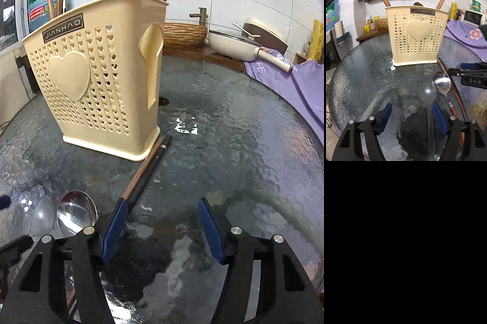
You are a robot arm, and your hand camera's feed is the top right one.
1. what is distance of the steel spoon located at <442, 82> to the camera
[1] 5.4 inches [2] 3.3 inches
1
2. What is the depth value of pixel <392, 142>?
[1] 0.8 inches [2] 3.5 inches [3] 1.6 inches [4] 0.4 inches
2
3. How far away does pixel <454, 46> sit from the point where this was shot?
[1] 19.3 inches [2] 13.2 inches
2
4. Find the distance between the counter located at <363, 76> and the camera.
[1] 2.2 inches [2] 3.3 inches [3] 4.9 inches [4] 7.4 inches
4
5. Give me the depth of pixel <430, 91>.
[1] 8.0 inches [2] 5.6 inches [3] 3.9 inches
2
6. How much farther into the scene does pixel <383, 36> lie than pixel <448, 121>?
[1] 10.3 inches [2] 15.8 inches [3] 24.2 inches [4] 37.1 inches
2
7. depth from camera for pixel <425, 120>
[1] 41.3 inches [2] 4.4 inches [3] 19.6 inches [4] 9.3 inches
2
